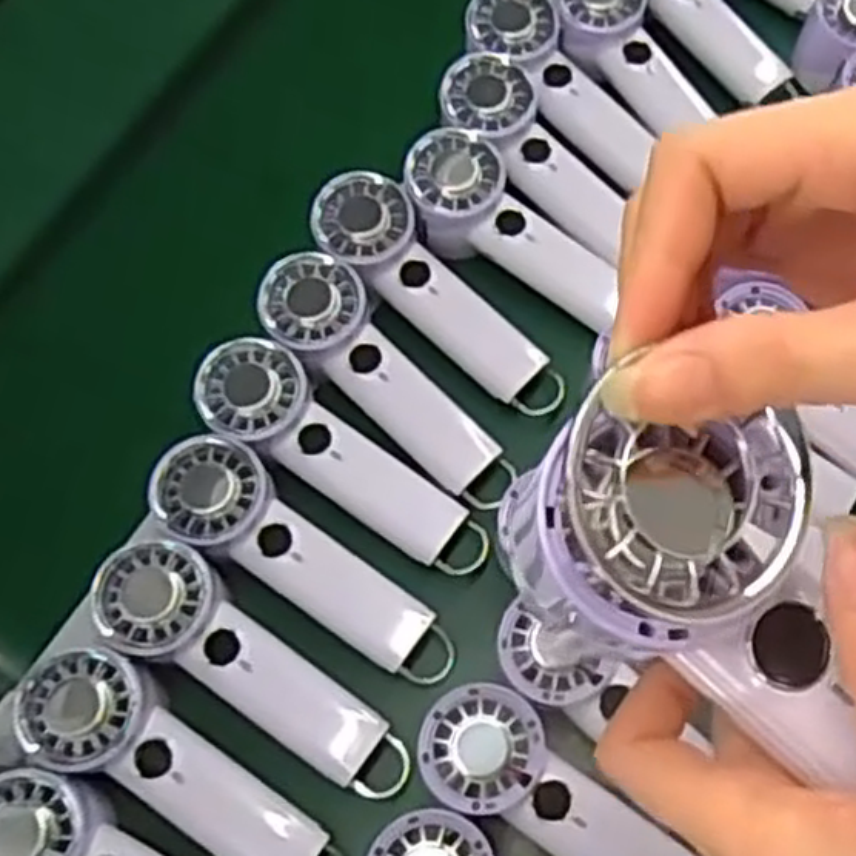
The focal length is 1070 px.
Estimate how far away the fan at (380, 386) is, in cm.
64.6
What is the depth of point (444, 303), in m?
0.655
